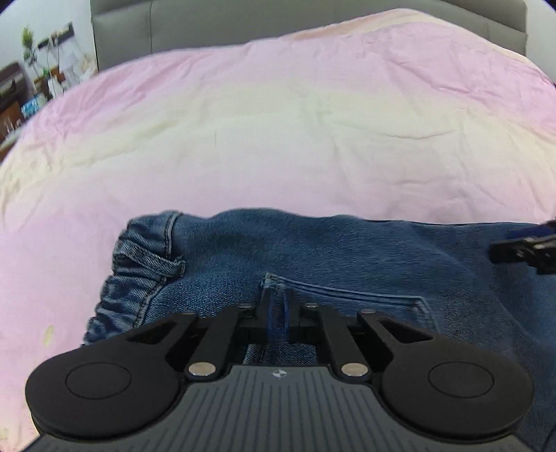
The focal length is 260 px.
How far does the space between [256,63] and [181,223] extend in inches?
15.89

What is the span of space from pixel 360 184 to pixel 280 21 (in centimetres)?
69.0

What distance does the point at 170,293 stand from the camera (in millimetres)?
141

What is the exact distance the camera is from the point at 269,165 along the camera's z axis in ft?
0.855

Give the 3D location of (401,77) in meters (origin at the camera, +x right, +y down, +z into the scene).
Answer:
(0.244, -0.308, 0.405)

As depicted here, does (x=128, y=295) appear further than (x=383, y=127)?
No

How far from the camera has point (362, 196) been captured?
9.20 inches

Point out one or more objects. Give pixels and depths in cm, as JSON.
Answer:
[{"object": "grey padded headboard", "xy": [208, 24], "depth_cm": 59.6}, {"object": "back pocket", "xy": [351, 296], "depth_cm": 15.2}]

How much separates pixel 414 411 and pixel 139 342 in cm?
7.7

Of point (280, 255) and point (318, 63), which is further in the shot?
point (318, 63)

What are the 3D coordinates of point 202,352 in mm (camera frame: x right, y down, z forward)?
(-23, 35, 67)

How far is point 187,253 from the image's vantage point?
0.521 ft

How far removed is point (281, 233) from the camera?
173 mm

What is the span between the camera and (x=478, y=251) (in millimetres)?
174

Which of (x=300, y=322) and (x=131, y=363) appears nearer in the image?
(x=131, y=363)

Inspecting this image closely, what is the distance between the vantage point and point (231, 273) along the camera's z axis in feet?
0.502

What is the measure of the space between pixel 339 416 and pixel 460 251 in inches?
7.56

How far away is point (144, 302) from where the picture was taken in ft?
0.438
